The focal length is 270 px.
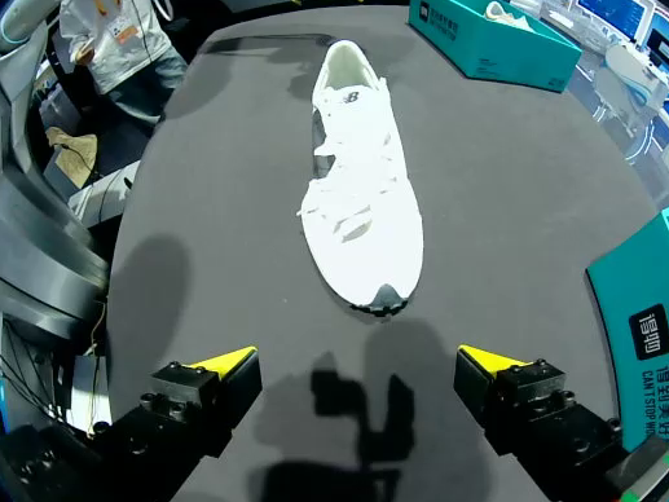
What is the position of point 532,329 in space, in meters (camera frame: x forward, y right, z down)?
(0.217, 0.199, 0.080)

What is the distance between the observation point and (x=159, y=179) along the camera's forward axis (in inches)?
13.73

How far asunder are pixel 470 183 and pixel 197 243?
33.3 cm

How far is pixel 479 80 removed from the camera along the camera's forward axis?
0.410 m

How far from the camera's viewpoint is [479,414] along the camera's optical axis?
74 millimetres

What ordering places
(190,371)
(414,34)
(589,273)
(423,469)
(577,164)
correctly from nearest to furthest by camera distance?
(190,371)
(423,469)
(589,273)
(577,164)
(414,34)

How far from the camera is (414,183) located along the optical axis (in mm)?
303

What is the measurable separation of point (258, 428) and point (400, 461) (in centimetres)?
12.9

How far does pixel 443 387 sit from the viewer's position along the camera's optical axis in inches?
8.16

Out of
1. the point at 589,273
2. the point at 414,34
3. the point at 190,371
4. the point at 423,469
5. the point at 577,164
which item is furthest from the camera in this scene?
the point at 414,34

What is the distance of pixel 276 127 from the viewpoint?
0.367m

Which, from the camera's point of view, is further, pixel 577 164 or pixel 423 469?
pixel 577 164

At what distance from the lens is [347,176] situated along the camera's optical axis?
0.720ft

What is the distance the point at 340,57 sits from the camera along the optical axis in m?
0.241

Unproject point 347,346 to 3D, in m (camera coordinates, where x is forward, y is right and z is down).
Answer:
(0.233, 0.011, 0.084)

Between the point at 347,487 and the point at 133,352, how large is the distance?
26.6 cm

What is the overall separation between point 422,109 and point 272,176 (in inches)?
9.75

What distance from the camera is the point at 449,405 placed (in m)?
0.199

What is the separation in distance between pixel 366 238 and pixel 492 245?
155 mm

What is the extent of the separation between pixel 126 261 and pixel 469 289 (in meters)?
0.416

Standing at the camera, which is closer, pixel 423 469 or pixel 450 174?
pixel 423 469

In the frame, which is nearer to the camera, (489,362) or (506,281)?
(489,362)

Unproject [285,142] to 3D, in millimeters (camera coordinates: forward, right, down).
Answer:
(349, -69, -146)
